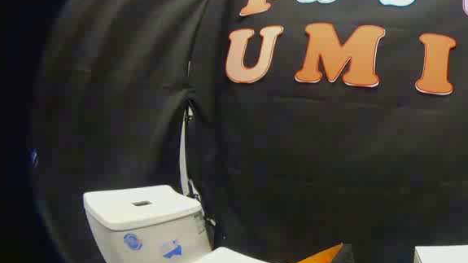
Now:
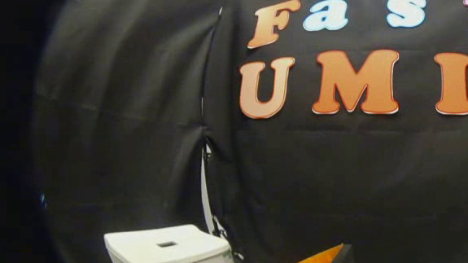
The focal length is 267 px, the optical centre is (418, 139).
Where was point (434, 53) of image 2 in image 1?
[420, 33]
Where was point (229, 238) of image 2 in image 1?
[203, 201]
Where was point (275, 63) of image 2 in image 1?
[264, 31]
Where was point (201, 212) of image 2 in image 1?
[177, 174]
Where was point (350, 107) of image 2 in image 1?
[332, 78]
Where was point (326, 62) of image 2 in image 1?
[314, 33]
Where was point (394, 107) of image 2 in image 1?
[374, 81]
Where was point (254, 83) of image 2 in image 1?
[241, 49]
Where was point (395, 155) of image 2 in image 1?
[370, 128]
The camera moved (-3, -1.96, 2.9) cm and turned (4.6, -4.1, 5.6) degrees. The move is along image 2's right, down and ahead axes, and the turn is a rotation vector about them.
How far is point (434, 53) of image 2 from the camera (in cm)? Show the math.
Same point in image 1: (420, 33)
Lens distortion: too large to triangulate
Estimated depth ≈ 118.3 cm
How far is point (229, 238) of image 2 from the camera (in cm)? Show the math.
Same point in image 1: (203, 201)
Lens distortion: too large to triangulate
Estimated depth ≈ 116.5 cm
